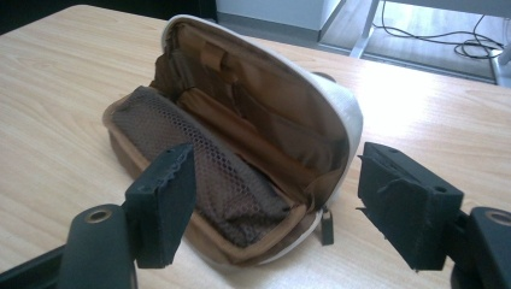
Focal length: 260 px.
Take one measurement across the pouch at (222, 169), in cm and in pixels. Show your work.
True size ~ 14.4 cm
Edges: (190, 238), (275, 55)
Size in pixels = sqrt((275 - 190)**2 + (238 - 55)**2) = 202 px
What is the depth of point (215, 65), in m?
0.226
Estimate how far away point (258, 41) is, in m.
0.437
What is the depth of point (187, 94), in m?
0.303
